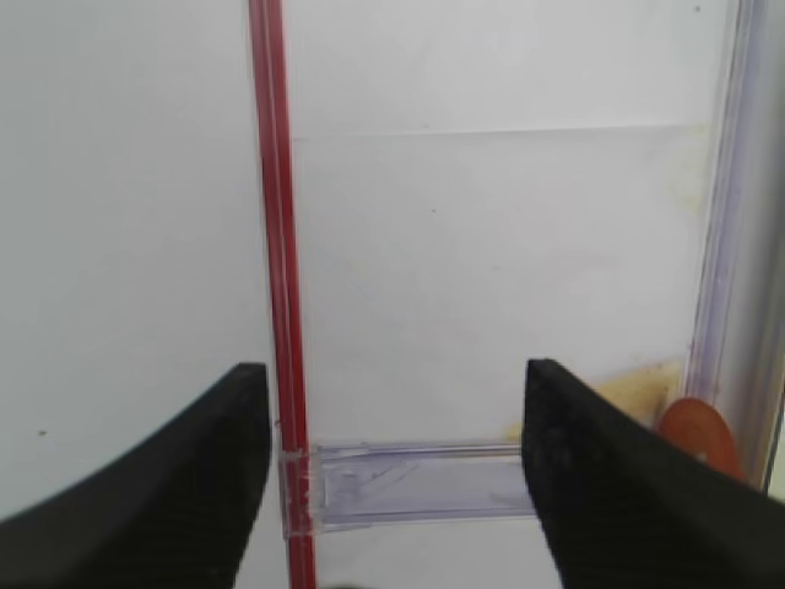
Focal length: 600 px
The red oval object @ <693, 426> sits 0.225 meters from the camera.
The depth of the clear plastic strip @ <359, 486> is 0.255 meters.
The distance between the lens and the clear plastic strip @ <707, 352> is 0.244 meters.
